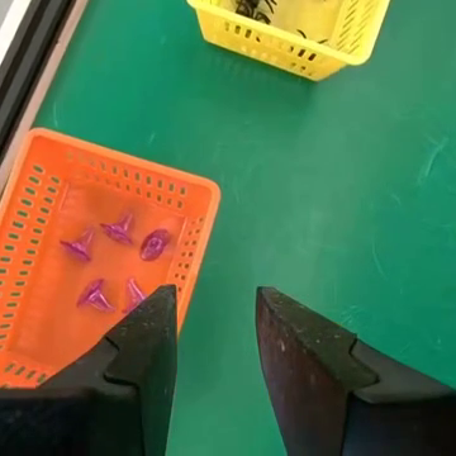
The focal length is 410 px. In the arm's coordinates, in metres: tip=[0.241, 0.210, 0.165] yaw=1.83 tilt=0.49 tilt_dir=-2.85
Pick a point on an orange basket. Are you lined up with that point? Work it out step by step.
Orange basket: pixel (80, 184)
Where the gripper would land: (202, 294)
Error right in the image ≈ -0.080 m
Error up in the image ≈ 0.073 m
Image right, in the arm's axes = (cos(yaw), sin(yaw)) = (cos(1.83), sin(1.83)) = (-0.256, 0.967)
Image up, in the arm's axes = (-sin(yaw), cos(yaw)) = (-0.967, -0.256)
Move = error right × image right + error up × image up = -0.080 × (-0.256, 0.967) + 0.073 × (-0.967, -0.256) = (-0.050, -0.096) m
Goal = tip + move = (0.241, 0.210) + (-0.050, -0.096) = (0.191, 0.114) m
Distance to move = √((-0.050)² + (-0.096)²) = 0.108 m
Lined up (within 0.02 m)? 0.108 ≥ 0.02, so no
